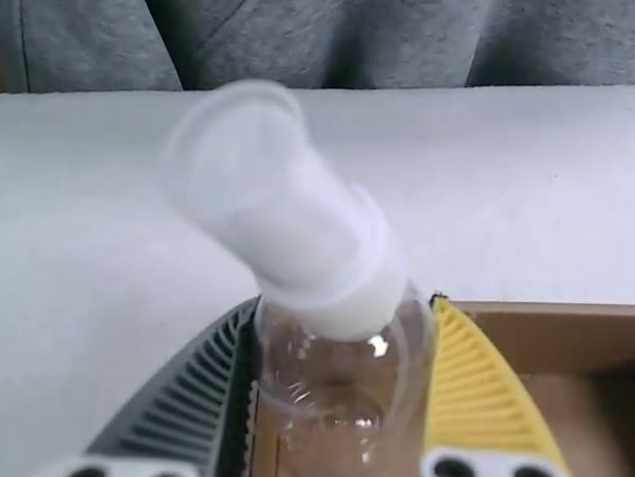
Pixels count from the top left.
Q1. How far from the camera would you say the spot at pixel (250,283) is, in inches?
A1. approx. 8.1 inches

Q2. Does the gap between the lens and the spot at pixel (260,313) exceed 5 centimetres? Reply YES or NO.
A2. YES

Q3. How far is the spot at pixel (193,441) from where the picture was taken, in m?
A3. approx. 0.080 metres

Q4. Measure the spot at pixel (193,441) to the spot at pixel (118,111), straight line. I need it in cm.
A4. approx. 23.4 centimetres

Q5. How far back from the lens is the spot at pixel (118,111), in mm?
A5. approx. 267 millimetres

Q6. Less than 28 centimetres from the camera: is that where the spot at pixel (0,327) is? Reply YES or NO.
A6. YES

